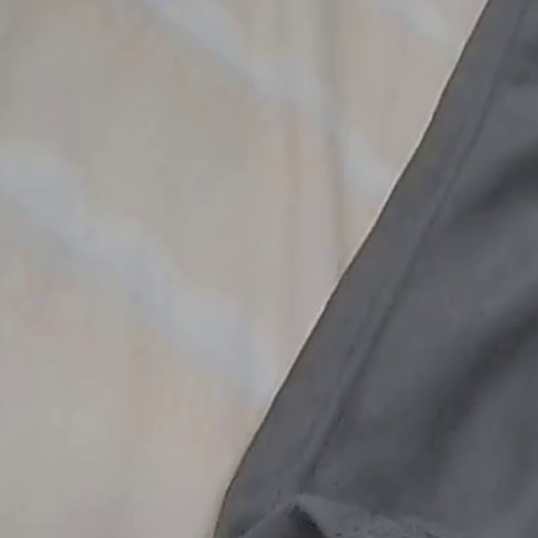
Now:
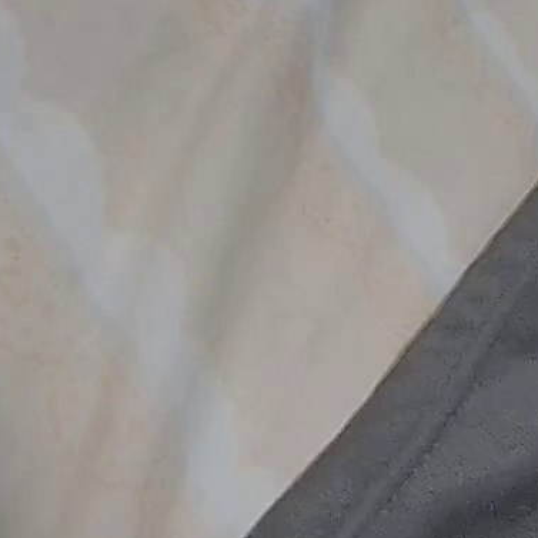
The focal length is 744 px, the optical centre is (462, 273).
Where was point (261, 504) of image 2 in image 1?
[392, 186]
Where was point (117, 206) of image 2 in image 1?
[255, 42]
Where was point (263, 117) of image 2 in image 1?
out of view
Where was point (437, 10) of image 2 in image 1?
out of view
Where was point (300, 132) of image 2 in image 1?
out of view
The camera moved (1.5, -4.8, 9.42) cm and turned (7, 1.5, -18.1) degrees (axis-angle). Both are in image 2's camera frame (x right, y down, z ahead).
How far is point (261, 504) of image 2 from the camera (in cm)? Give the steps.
Match in image 1: (392, 186)
Lens distortion: too large to triangulate
Estimated depth ≈ 13.1 cm
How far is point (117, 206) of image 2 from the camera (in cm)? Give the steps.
Match in image 1: (255, 42)
Lens distortion: too large to triangulate
Estimated depth ≈ 12.7 cm
